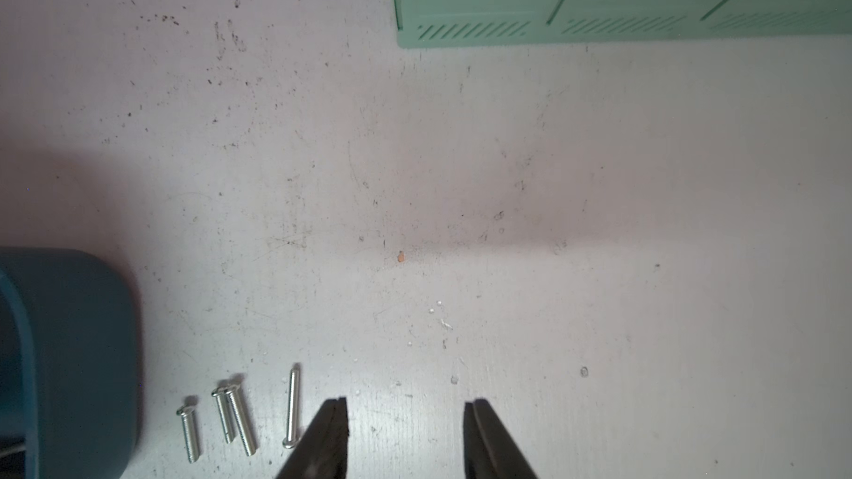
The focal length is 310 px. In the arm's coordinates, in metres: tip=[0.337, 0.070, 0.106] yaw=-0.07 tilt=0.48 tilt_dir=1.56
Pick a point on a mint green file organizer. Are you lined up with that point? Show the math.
Mint green file organizer: pixel (634, 8)
Where the gripper would land: (418, 330)
Error right in the image ≈ 0.109 m
Error up in the image ≈ 0.162 m
Image right, in the arm's axes = (cos(yaw), sin(yaw)) = (cos(-0.07), sin(-0.07)) = (0.998, -0.070)
Image up, in the arm's axes = (-sin(yaw), cos(yaw)) = (0.070, 0.998)
Move = error right * image right + error up * image up = 0.109 * (0.998, -0.070) + 0.162 * (0.070, 0.998) = (0.120, 0.154) m
New position = tip + move = (0.337, 0.070) + (0.120, 0.154) = (0.457, 0.224) m
Distance to move = sqrt(0.120^2 + 0.154^2) = 0.195 m
Lined up (within 0.02 m)? 0.195 >= 0.02, so no
